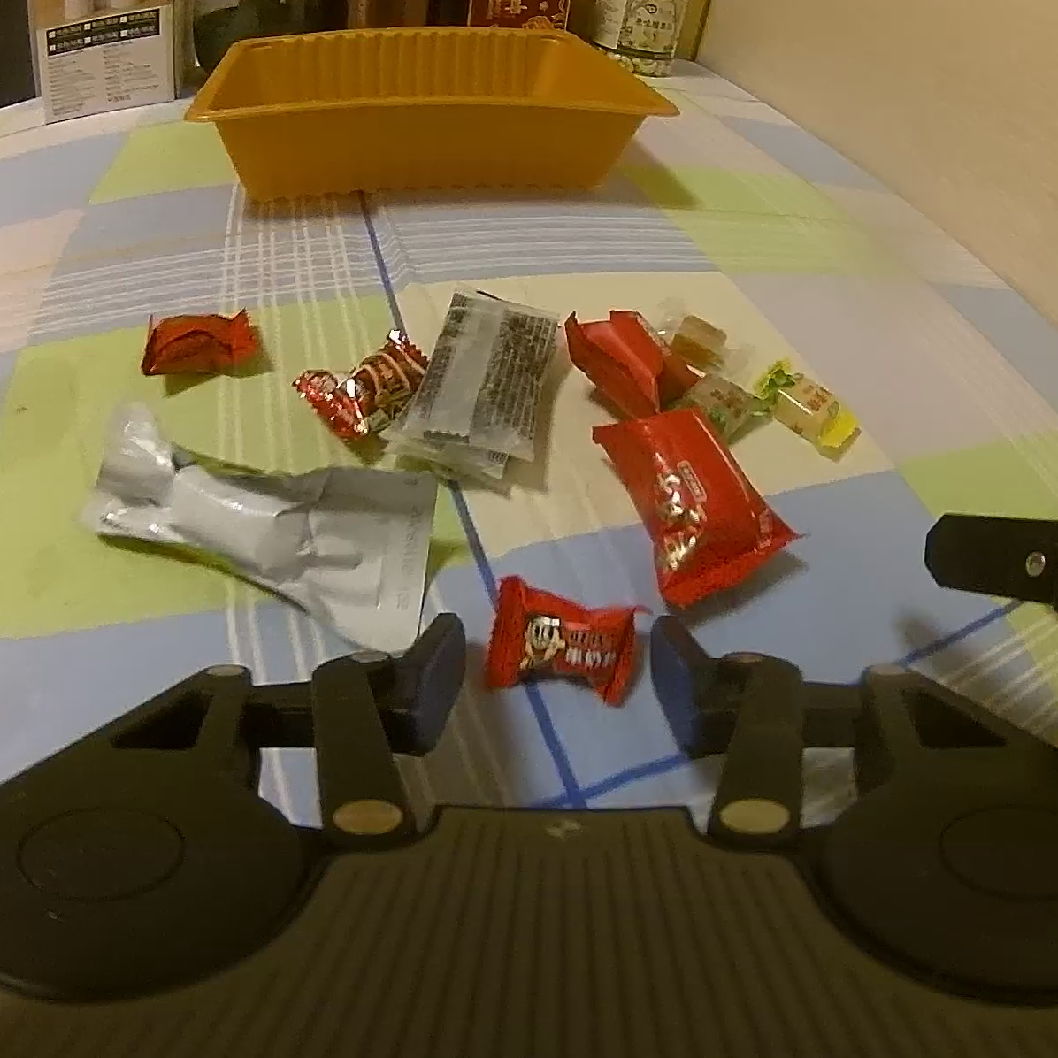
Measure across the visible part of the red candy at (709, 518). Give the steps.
Physical size: about 5.6 cm
Opposite edges: (663, 414), (737, 582)
Size in pixels = sqrt((737 - 663)^2 + (582 - 414)^2) = 184 px
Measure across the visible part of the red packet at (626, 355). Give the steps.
Physical size: about 2.9 cm
Opposite edges: (595, 386), (652, 331)
Size in pixels = sqrt((652 - 595)^2 + (386 - 331)^2) = 79 px
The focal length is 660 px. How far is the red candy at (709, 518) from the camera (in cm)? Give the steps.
Distance from the camera = focal length * physical size / size in pixels = 660 * 5.6 / 184 = 20.1 cm
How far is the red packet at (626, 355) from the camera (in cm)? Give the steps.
Distance from the camera = focal length * physical size / size in pixels = 660 * 2.9 / 79 = 24.2 cm
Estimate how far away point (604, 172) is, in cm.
37.9
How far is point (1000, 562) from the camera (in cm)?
12.0
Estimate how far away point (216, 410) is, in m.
0.22
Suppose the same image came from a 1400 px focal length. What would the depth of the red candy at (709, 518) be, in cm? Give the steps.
Distance from the camera = focal length * physical size / size in pixels = 1400 * 5.6 / 184 = 42.6 cm
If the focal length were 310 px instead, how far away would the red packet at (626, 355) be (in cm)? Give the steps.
Distance from the camera = focal length * physical size / size in pixels = 310 * 2.9 / 79 = 11.4 cm
